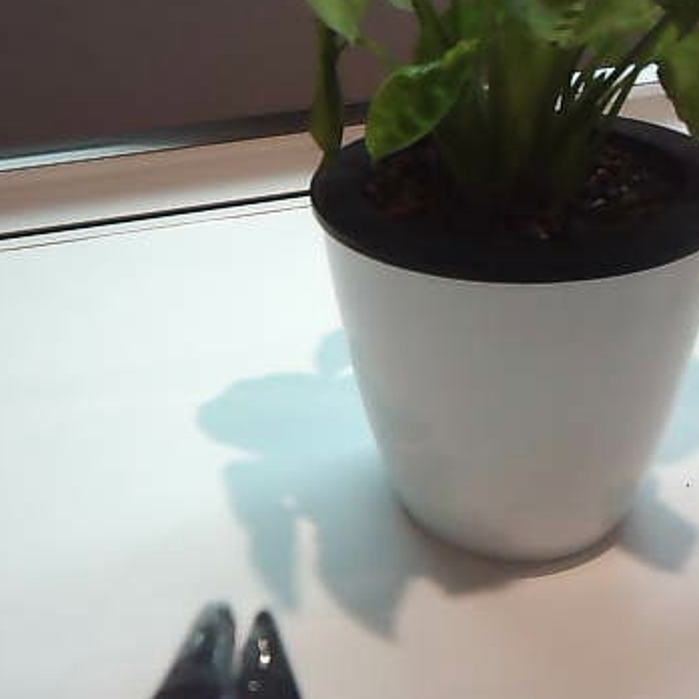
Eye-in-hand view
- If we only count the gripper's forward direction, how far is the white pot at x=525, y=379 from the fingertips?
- 14.8 cm
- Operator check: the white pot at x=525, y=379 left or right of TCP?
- Right
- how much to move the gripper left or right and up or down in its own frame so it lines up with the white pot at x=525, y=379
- 6.3 cm right, 7.0 cm down
